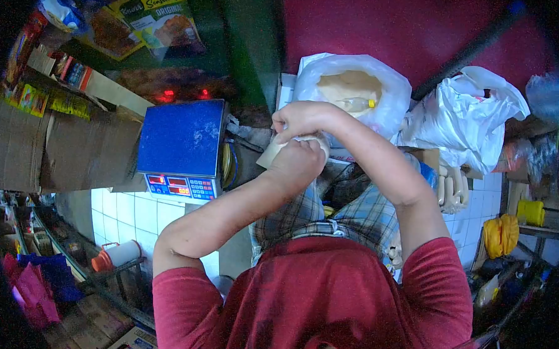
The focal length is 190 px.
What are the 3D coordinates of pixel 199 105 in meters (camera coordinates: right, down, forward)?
(-0.237, -0.205, 0.508)

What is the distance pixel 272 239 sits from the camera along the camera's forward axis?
16.90 inches

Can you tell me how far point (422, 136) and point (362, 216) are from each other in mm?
480

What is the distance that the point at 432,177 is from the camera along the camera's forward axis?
533 mm

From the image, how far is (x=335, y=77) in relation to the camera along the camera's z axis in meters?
0.622

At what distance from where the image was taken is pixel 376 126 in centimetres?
52.0

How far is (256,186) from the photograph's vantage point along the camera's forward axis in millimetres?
280

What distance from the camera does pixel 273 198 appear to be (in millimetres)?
277

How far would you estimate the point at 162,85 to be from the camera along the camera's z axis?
533mm

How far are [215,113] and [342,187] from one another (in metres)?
0.560

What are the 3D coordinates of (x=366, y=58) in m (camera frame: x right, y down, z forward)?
(0.257, -0.340, 0.447)

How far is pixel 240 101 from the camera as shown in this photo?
2.062ft

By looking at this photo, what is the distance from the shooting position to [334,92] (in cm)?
68.1

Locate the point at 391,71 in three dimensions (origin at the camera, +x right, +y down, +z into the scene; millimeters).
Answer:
(346, -314, 451)
